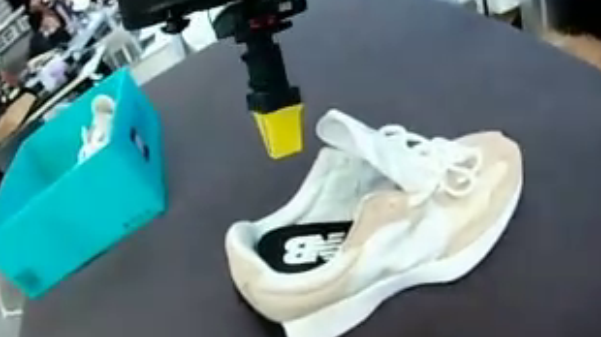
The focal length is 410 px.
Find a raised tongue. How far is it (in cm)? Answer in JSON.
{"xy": [344, 132], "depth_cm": 28.5}
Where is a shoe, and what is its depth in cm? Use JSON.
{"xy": [379, 229], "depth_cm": 29.7}
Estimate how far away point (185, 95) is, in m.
0.824
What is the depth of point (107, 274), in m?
0.517
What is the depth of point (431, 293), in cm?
35.2
